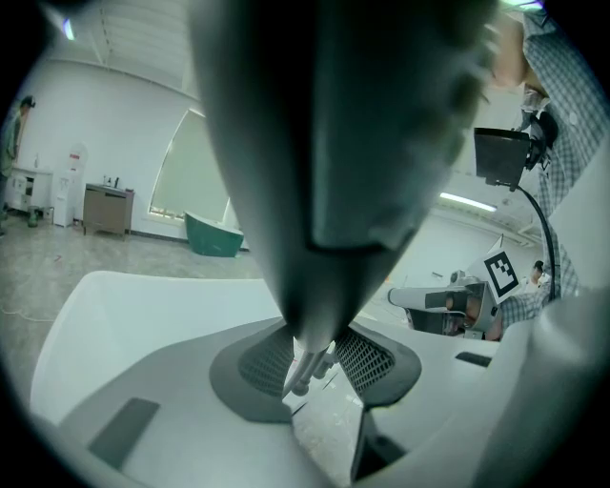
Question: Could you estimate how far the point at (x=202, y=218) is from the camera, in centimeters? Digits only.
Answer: 240.1

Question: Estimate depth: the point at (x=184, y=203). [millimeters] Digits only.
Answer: 2265

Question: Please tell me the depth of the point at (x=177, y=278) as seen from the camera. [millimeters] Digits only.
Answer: 561

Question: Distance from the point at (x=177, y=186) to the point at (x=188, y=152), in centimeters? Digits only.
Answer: 68.0

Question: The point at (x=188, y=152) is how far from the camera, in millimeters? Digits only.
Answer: 1966

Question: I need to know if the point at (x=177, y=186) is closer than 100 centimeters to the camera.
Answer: no

